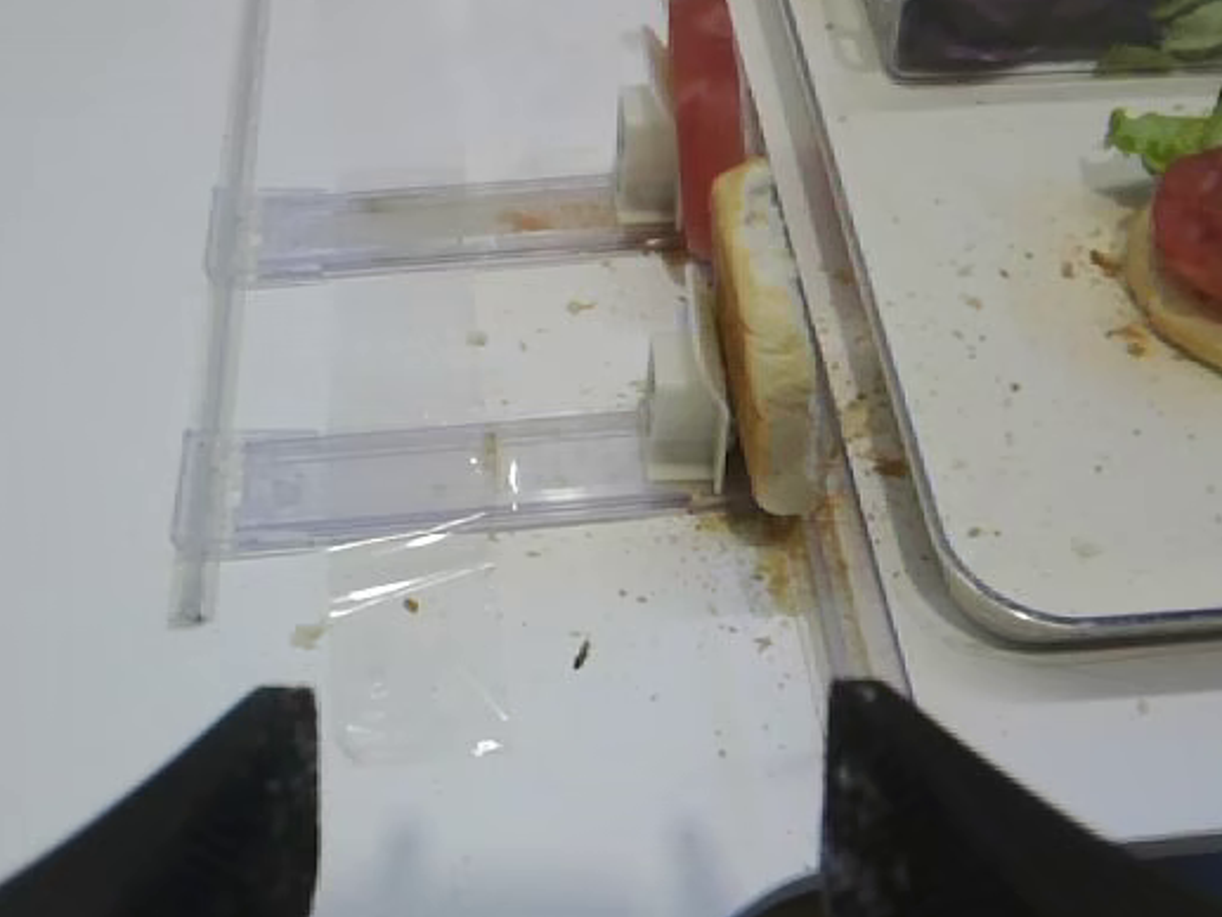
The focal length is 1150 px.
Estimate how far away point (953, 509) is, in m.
0.319
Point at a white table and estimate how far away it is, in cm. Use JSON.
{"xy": [20, 339], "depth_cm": 36.3}
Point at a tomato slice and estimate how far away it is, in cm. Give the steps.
Location: (700, 90)
Edge pixels: (676, 125), (742, 119)
Span in the image = sqrt((742 - 676)**2 + (125 - 119)**2) = 66 px
True span ~ 1.8 cm
Depth = focal length * true span / span in the image = 1150 * 1.8 / 66 = 31.4 cm
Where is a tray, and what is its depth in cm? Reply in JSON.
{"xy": [986, 603], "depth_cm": 29.6}
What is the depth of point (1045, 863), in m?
0.081
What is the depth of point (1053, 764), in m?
0.281
